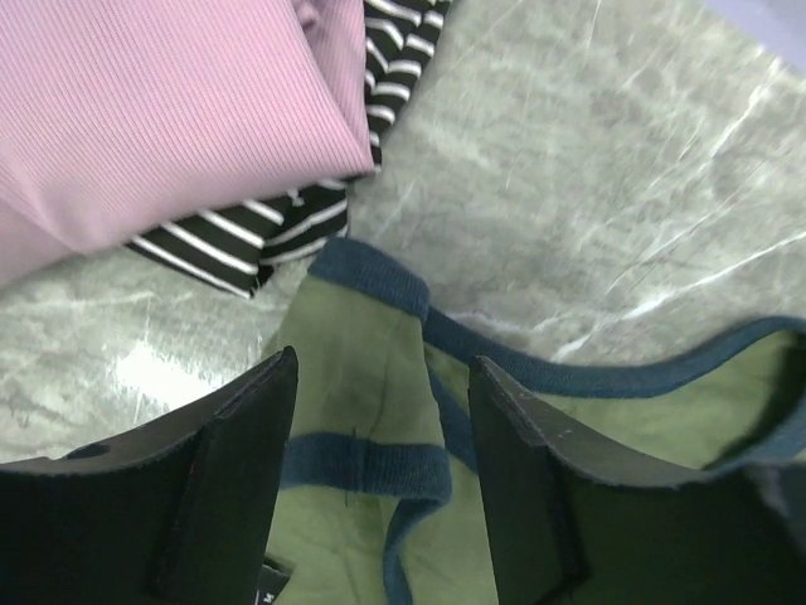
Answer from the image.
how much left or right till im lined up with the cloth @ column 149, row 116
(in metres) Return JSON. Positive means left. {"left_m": 0.061}
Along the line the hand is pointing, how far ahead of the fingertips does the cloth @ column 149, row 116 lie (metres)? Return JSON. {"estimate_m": 0.038}
